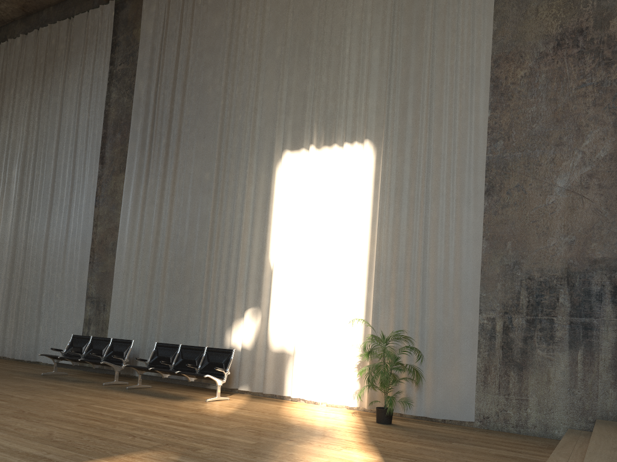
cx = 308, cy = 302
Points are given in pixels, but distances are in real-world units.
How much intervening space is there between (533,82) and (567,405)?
461 cm

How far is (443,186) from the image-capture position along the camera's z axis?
26.3 feet

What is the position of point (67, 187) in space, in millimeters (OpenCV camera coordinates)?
(-5731, -2745, 12606)

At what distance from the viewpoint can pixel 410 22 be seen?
8548 millimetres

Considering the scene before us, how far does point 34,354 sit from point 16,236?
3.21m

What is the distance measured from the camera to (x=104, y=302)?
1182 centimetres

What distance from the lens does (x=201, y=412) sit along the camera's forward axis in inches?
281

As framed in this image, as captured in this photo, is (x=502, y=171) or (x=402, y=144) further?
(x=402, y=144)

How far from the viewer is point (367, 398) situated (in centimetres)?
821

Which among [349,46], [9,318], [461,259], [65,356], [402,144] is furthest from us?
[9,318]

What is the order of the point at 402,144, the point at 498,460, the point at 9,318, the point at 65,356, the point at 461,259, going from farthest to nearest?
the point at 9,318
the point at 65,356
the point at 402,144
the point at 461,259
the point at 498,460

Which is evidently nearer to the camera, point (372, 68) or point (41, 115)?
point (372, 68)

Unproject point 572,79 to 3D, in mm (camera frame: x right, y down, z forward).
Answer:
(3698, -3123, 7411)

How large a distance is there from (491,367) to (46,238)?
34.9 feet

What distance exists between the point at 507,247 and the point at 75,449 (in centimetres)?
611

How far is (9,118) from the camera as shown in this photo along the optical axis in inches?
555

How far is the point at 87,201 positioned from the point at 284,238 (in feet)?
18.3

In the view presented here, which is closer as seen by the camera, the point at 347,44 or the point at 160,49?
the point at 347,44

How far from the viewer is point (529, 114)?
766 centimetres

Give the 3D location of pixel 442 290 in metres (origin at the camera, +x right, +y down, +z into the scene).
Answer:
(2.00, -0.17, 7.88)

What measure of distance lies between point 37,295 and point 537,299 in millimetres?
11208

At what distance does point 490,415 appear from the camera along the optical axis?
296 inches

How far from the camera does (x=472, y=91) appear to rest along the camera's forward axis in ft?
26.1
